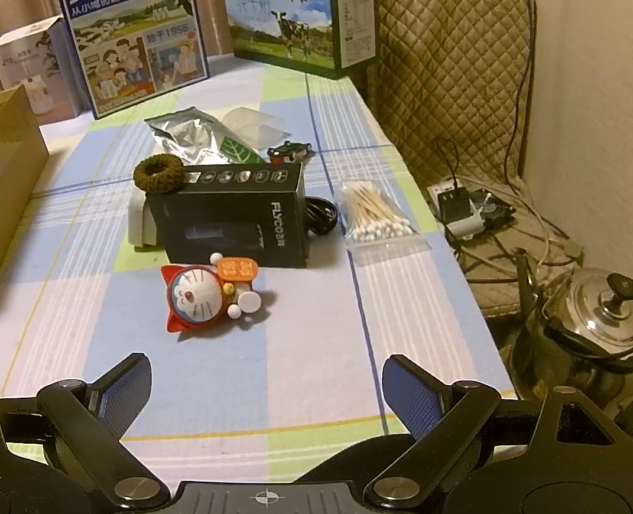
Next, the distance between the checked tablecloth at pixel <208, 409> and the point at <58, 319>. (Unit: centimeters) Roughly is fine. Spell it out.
eighteen centimetres

